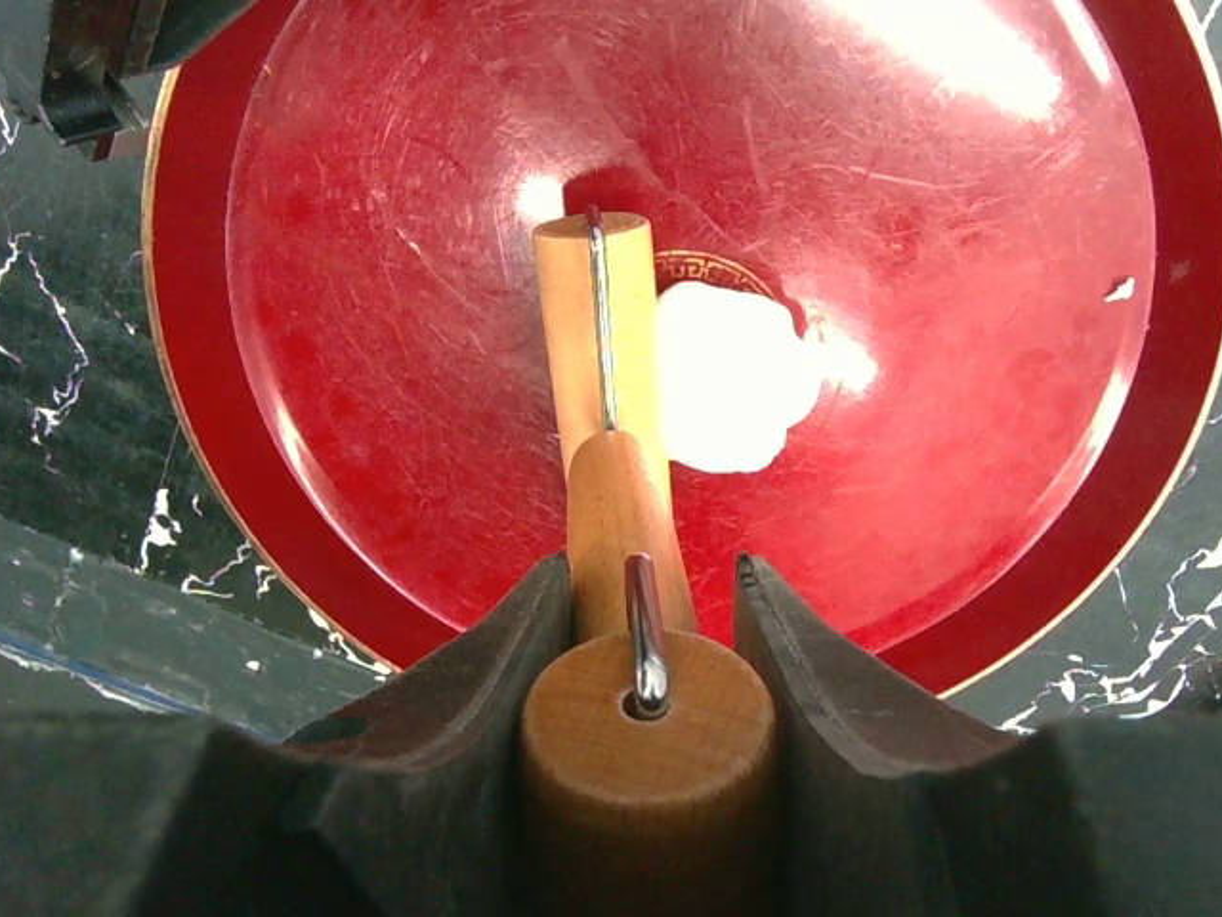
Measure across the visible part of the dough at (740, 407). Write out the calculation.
Physical size ≈ 5.4 cm
Edge pixels: (740, 293), (740, 472)
Size in the image = 472 - 293 = 179 px
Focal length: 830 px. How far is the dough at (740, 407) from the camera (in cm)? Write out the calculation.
Depth = focal length × physical size / size in the image = 830 × 5.4 / 179 = 25.0 cm
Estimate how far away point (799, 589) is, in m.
0.302
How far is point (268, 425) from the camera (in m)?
0.272
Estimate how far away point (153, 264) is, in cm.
22.5
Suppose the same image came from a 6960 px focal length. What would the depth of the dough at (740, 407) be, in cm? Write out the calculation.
Depth = focal length × physical size / size in the image = 6960 × 5.4 / 179 = 210.0 cm
